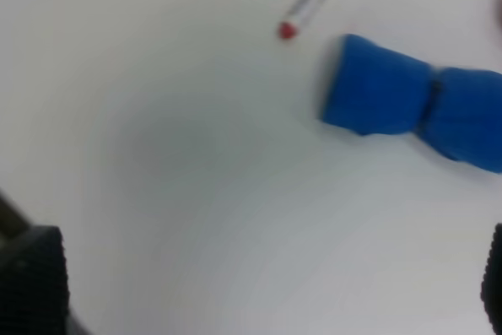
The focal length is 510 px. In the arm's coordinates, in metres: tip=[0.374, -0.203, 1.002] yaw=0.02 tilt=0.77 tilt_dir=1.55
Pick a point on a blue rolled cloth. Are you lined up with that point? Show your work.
Blue rolled cloth: pixel (425, 103)
Going straight down, the gripper lands at: (248, 310)
Gap right in the image ≈ 0.124 m
Gap up in the image ≈ 0.137 m
Image right, in the arm's axes = (cos(yaw), sin(yaw)) = (cos(0.02), sin(0.02)) = (1.000, 0.020)
Image up, in the arm's axes = (-sin(yaw), cos(yaw)) = (-0.020, 1.000)
Move = gap right × image right + gap up × image up = 0.124 × (1.000, 0.020) + 0.137 × (-0.020, 1.000) = (0.121, 0.139) m
New position = tip + move = (0.374, -0.203) + (0.121, 0.139) = (0.495, -0.064) m
Length of the move = √(0.121² + 0.139²) = 0.184 m
Lined up (within 0.02 m)? 0.184 ≥ 0.02, so no
